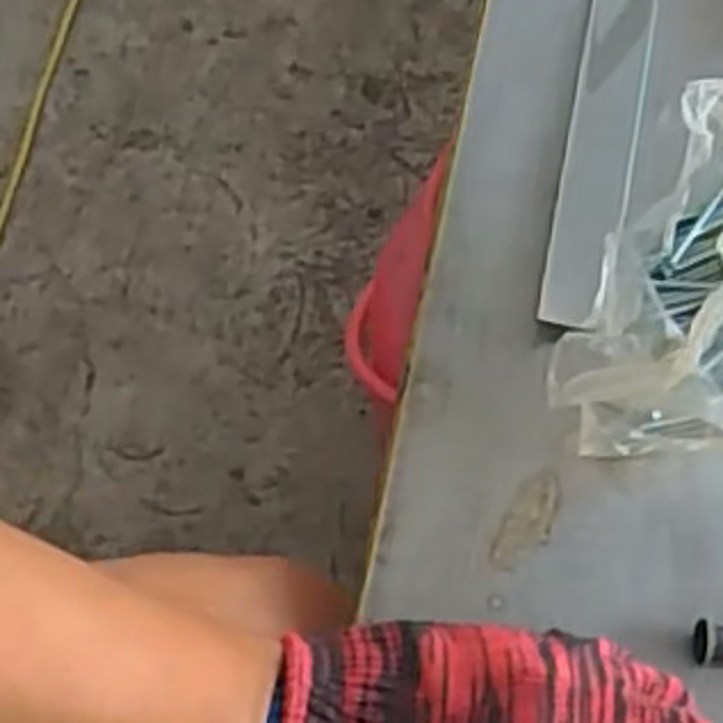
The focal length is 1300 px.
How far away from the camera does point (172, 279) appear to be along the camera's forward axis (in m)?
1.32

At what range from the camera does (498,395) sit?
1.549 feet

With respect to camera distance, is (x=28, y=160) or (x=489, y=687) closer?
(x=489, y=687)

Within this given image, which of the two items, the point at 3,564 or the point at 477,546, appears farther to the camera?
the point at 477,546

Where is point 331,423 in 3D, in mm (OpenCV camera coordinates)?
(-28, 59, 1243)

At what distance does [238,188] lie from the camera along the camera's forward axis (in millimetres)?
1357

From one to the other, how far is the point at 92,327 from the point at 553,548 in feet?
3.05

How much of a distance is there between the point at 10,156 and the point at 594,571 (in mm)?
1071

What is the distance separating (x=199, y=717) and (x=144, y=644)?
0.03m

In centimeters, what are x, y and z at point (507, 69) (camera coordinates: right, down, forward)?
(6.0, -11.9, 52.9)

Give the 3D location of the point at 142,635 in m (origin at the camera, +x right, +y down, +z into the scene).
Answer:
(-0.062, 0.078, 0.374)

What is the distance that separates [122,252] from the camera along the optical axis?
52.57 inches

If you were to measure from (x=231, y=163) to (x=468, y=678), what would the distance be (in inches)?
40.90

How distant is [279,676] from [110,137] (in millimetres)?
1064

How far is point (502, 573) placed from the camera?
451mm

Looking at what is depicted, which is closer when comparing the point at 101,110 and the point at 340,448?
the point at 340,448

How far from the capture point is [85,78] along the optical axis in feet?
4.59

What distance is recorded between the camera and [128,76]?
1402mm

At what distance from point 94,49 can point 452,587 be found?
3.559 feet

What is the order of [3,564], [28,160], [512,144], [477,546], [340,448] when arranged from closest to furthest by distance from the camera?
1. [3,564]
2. [477,546]
3. [512,144]
4. [340,448]
5. [28,160]

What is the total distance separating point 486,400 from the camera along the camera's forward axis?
0.47 m

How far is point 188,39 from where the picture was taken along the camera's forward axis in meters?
1.41

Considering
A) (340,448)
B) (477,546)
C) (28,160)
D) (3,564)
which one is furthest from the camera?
(28,160)
